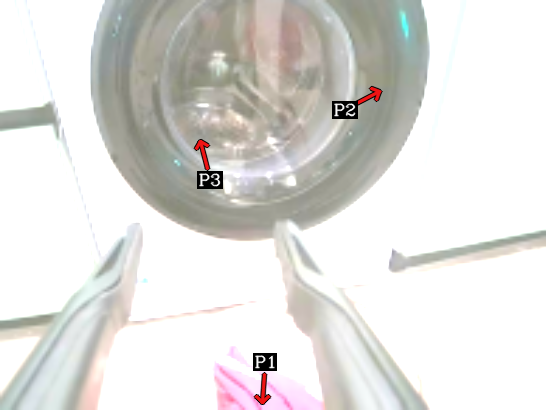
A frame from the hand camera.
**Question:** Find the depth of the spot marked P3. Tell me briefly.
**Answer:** About 21.9 inches.

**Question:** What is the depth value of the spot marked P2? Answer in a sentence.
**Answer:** I'd say 20.8 inches.

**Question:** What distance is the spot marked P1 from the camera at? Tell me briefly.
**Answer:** 18.6 inches.

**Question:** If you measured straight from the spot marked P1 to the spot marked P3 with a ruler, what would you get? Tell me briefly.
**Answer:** Estimated: 15.9 inches.

